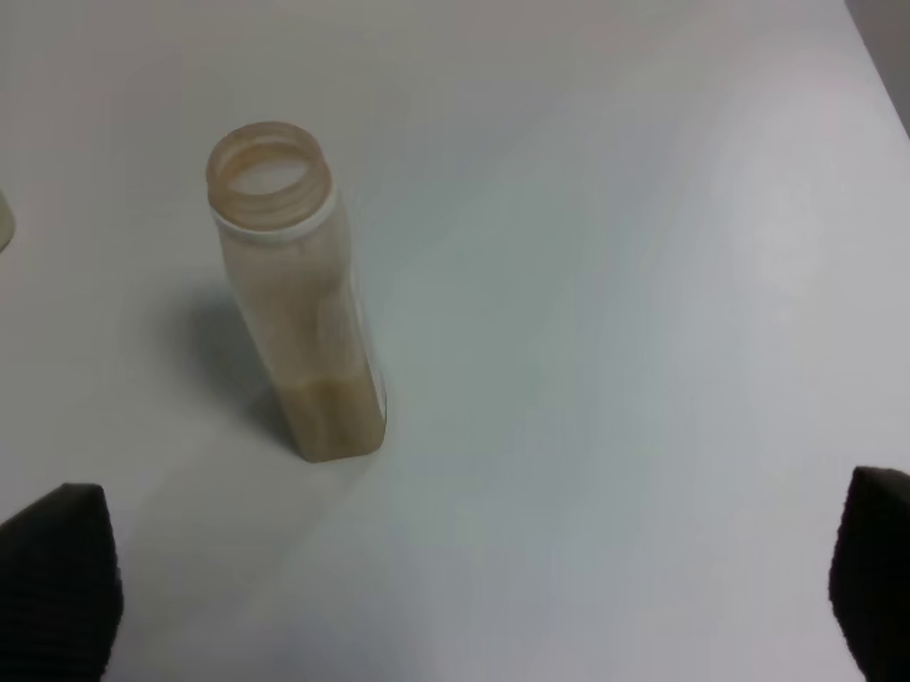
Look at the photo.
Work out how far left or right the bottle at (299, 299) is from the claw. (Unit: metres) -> 0.055 m to the left
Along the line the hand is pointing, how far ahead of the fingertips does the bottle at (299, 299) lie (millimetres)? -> 170 mm
